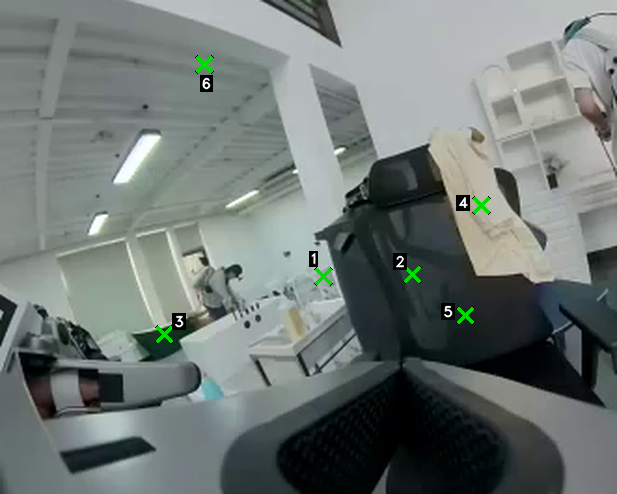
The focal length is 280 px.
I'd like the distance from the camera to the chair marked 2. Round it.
Looks like 0.8 metres.
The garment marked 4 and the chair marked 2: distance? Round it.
I get 0.3 metres.
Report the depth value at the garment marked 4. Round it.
Close to 0.6 metres.
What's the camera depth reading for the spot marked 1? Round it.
Somewhere near 5.7 metres.
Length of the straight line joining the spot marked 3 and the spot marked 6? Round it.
My estimate is 5.2 metres.
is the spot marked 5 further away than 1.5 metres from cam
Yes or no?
no
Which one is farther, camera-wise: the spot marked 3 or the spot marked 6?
I'd go with the spot marked 3.
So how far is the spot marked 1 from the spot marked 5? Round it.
About 5.0 metres, straight-line.
